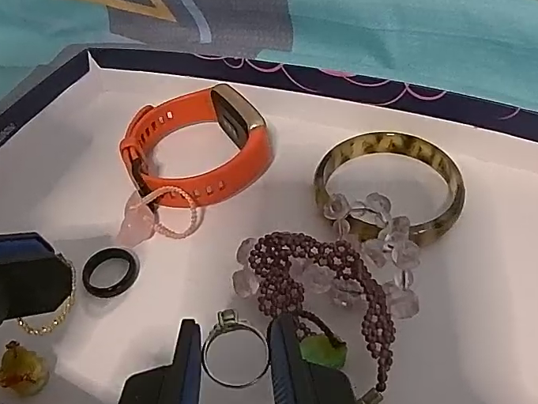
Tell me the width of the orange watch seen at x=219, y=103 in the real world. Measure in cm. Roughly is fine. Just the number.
6
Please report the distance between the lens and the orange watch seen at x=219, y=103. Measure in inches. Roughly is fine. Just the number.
9
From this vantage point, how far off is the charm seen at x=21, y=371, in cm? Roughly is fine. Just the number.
15
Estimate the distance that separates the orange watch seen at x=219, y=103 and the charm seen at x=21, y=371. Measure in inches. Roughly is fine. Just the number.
6
